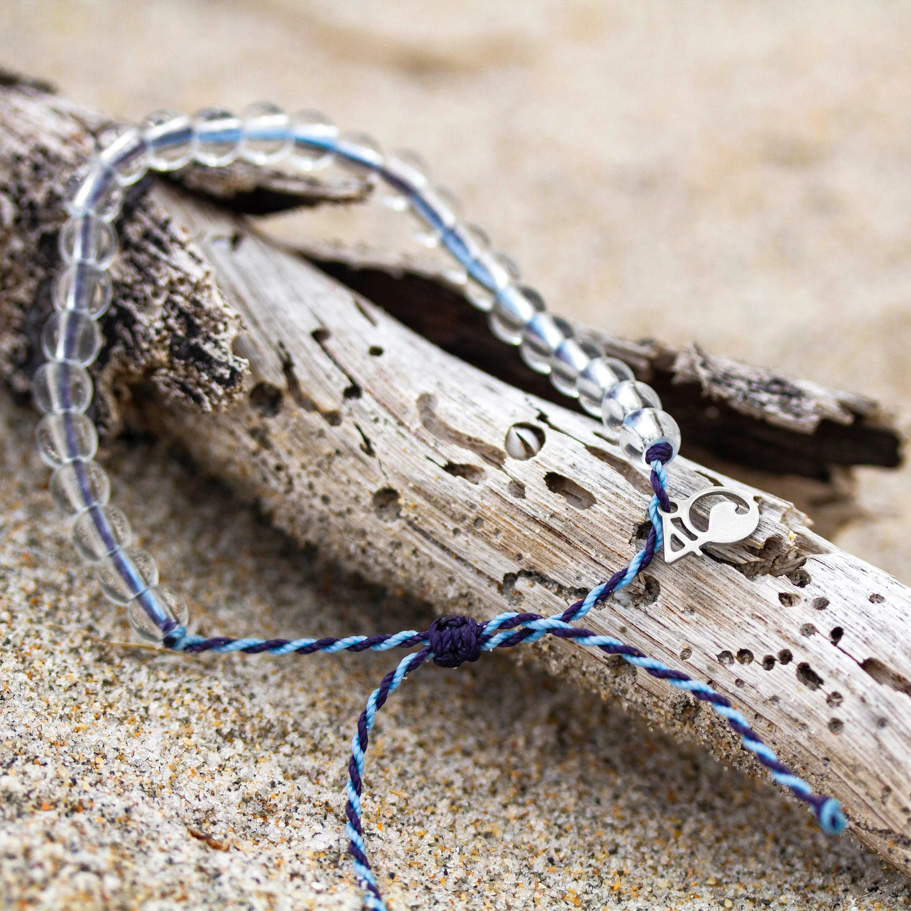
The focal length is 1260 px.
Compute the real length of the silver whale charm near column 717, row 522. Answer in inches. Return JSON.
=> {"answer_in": 0.5}
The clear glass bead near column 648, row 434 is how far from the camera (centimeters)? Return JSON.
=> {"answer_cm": 16.4}
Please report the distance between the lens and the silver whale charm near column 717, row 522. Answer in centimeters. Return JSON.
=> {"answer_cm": 15.7}
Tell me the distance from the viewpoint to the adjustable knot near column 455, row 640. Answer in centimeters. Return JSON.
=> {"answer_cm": 16.0}
